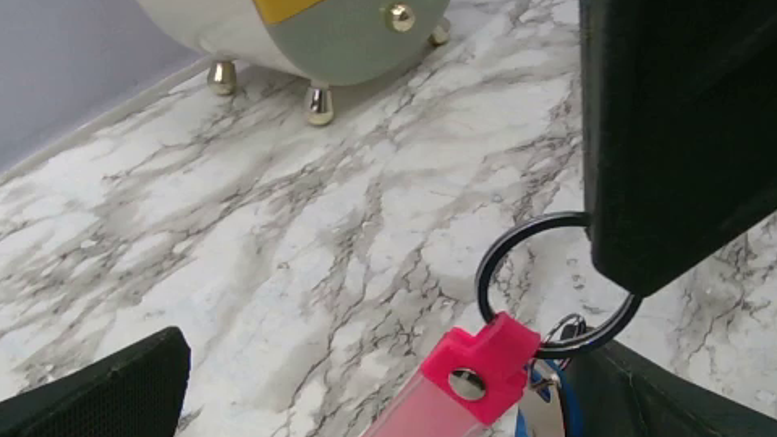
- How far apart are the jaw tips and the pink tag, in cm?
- Close to 2.3 centimeters.
